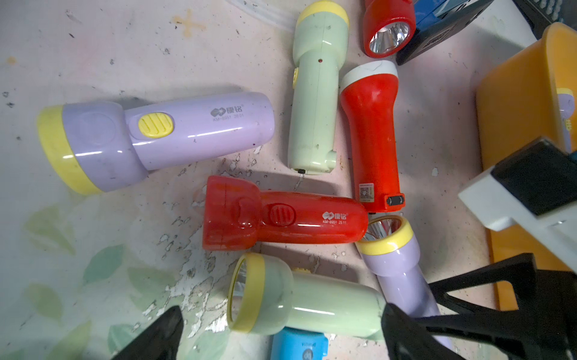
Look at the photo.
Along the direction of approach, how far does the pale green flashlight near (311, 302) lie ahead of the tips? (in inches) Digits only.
1.1

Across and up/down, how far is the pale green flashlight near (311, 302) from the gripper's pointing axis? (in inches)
right 0.8; down 1.3

